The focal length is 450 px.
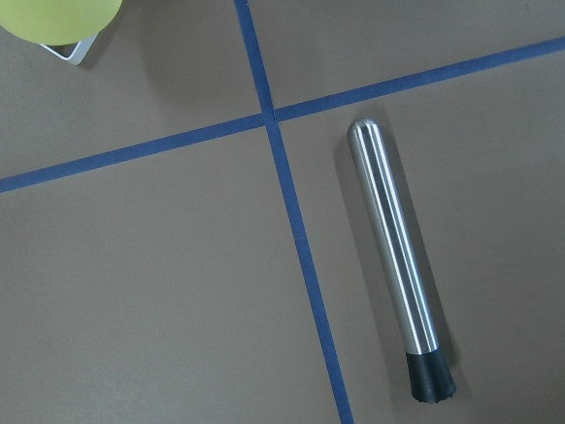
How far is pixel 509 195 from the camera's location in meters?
0.337

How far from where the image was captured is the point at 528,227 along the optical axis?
33.8cm

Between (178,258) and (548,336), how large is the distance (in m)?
0.290

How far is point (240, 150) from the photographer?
1.108 feet

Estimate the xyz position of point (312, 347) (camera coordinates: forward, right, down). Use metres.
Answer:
(0.346, 0.023, 0.104)

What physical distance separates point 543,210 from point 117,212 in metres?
0.320

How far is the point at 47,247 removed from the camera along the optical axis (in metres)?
0.344

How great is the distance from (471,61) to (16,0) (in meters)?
0.292

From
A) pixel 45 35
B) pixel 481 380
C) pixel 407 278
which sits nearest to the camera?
pixel 45 35

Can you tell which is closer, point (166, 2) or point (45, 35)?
point (45, 35)

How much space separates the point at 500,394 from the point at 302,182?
22.4 centimetres

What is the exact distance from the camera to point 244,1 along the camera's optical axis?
1.085 ft

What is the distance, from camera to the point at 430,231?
339mm

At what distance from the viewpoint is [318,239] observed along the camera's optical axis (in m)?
0.341

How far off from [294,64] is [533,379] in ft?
0.992

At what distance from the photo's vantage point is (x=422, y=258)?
13.39 inches

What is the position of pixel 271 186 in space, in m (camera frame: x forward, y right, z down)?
(0.339, -0.008, -0.019)

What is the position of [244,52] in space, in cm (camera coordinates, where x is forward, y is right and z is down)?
(33.3, -2.8, -11.8)

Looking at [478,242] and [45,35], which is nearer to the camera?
[45,35]

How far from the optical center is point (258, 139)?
33.7cm

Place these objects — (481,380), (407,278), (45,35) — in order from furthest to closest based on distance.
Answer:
(481,380), (407,278), (45,35)

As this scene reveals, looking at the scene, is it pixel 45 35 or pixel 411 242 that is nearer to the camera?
pixel 45 35

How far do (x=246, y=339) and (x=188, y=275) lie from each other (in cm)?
6.5
